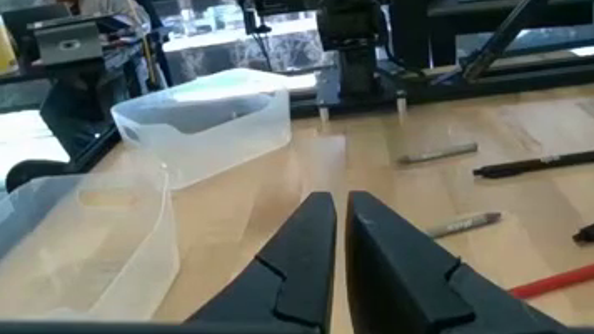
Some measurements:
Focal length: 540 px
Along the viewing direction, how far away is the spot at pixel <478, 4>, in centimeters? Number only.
98.4
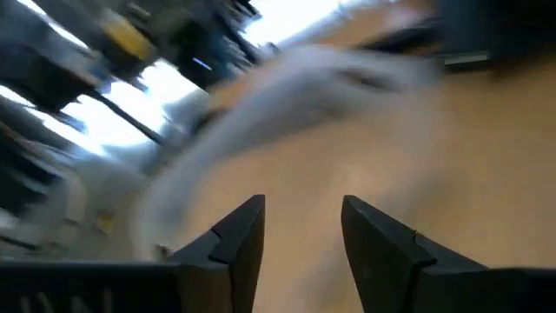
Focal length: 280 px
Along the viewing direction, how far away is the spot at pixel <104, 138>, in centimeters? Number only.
332.4
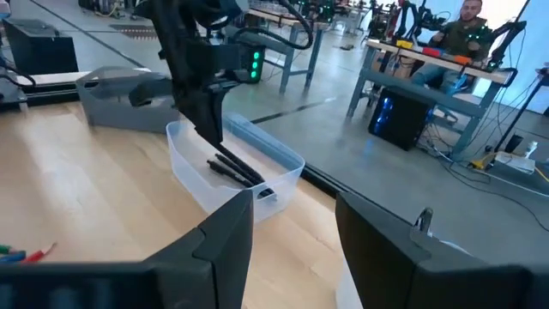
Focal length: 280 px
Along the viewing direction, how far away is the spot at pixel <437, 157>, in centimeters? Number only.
277.0
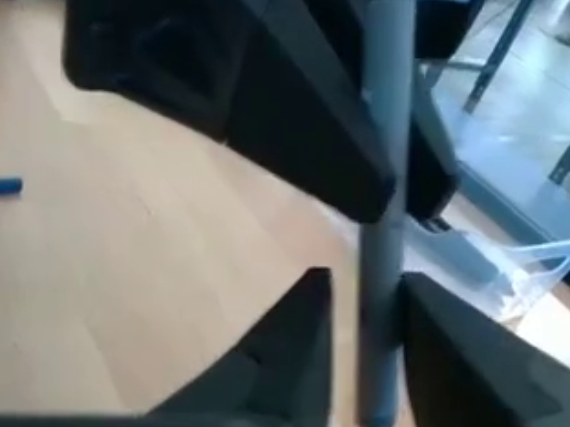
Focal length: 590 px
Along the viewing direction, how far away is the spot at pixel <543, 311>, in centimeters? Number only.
44.3
